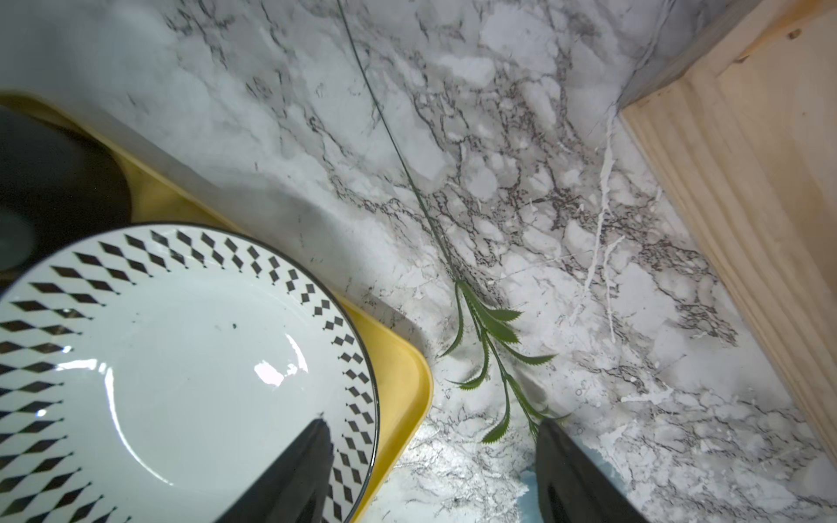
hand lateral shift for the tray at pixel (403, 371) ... left 17 mm
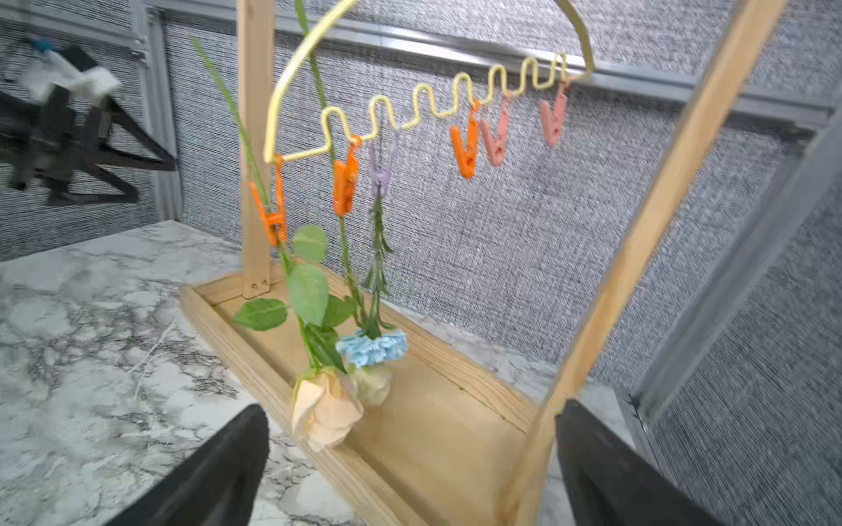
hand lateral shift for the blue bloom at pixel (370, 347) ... left 45 mm
